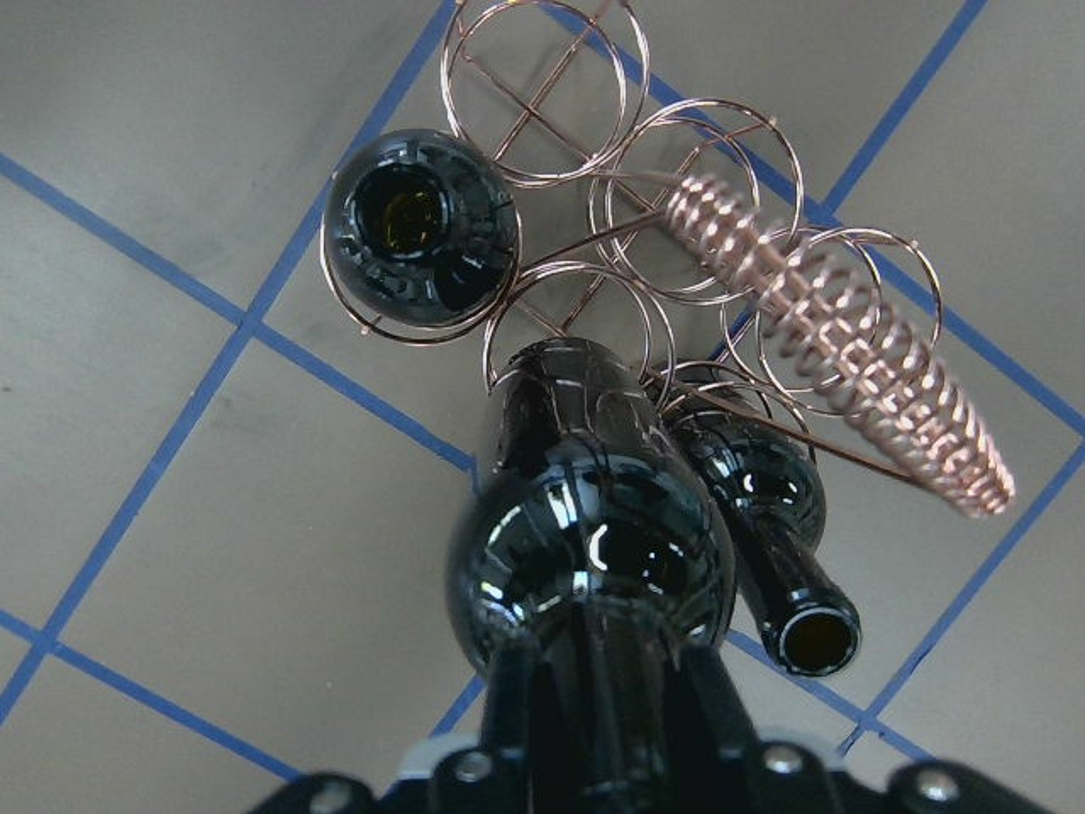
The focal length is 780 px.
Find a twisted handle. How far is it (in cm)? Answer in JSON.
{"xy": [846, 340], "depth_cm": 14.0}
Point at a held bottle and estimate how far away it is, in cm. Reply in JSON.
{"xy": [585, 543], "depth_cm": 16.9}
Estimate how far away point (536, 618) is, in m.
0.16
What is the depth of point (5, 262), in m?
0.43
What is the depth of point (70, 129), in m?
0.42
